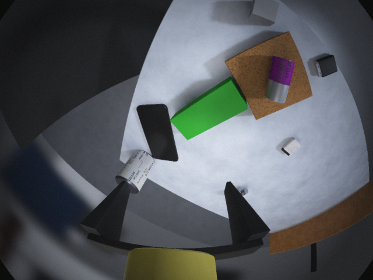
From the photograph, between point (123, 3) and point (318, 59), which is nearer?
point (318, 59)

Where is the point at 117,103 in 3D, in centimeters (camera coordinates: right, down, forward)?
(-68.9, -36.6, 123.4)

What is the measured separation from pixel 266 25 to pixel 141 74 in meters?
0.243

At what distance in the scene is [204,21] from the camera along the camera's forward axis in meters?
0.158

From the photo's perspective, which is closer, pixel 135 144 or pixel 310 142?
pixel 310 142

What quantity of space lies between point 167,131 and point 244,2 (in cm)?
29.3

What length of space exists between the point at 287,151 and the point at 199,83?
0.756 feet

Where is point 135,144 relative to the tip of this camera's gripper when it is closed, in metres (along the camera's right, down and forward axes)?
(-0.137, -0.035, 0.250)

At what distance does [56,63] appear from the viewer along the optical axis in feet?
0.862

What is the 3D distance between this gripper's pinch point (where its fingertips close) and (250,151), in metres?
0.216

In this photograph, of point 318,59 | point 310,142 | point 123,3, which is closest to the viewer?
point 318,59

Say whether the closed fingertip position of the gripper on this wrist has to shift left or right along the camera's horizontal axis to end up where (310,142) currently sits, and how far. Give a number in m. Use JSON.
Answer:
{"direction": "right", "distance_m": 0.284}

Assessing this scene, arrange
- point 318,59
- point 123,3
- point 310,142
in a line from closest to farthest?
point 318,59
point 310,142
point 123,3

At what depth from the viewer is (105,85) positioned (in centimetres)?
63.3

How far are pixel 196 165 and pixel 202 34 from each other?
29.7cm

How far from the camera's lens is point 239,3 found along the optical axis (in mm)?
122

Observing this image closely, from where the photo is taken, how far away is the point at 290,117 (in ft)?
0.675

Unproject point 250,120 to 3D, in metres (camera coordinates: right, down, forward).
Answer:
(0.121, -0.036, 0.239)

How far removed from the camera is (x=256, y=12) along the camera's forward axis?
0.106m

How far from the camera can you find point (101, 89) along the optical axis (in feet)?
2.070

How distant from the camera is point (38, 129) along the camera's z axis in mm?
315

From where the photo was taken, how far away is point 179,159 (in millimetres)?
360

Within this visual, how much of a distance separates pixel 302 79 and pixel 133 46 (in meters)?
0.817

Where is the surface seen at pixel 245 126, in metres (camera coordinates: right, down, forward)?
(0.115, -0.025, 0.250)

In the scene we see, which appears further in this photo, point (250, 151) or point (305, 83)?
point (250, 151)

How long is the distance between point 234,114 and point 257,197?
315 millimetres
